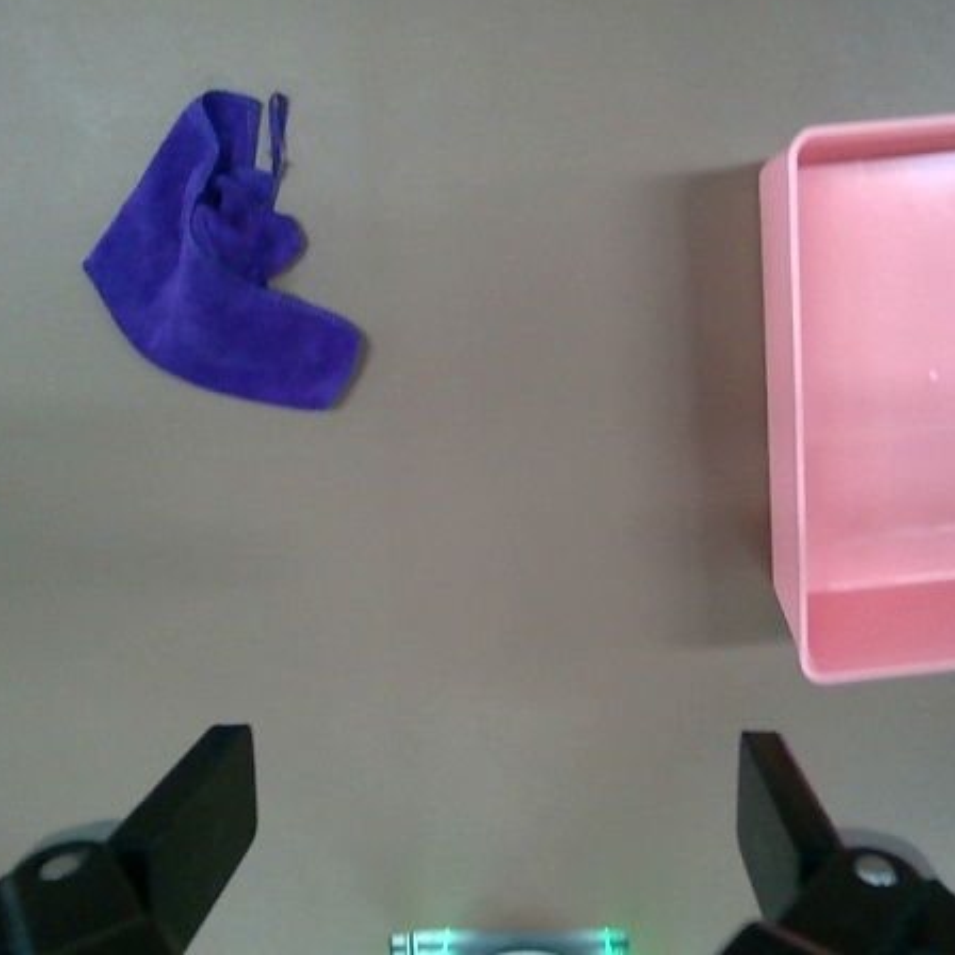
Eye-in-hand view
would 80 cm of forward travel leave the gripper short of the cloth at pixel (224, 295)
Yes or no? No.
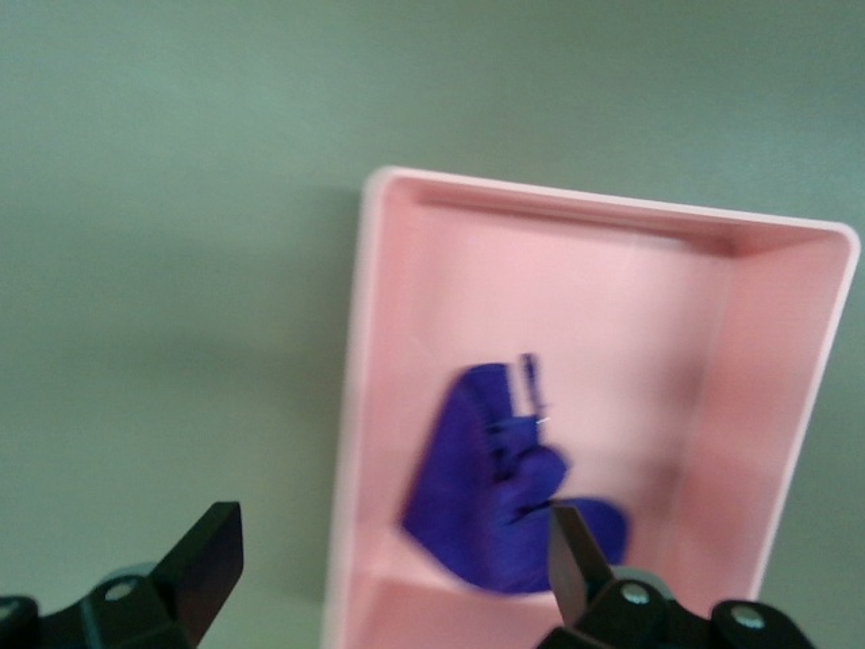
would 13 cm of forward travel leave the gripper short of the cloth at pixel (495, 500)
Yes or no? Yes.
